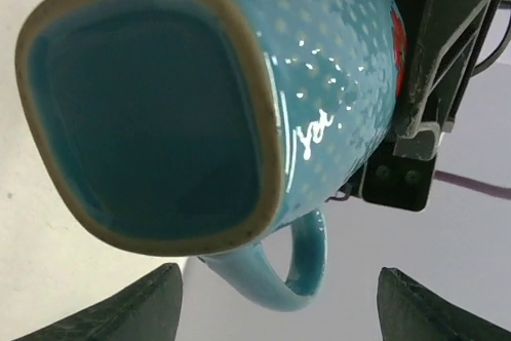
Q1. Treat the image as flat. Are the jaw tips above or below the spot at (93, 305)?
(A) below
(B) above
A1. B

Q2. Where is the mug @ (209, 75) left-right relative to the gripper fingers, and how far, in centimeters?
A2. Left 0.9 cm

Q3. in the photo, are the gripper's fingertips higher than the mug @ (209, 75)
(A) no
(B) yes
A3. A

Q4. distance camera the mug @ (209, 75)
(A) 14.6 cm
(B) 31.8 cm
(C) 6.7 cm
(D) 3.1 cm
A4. C

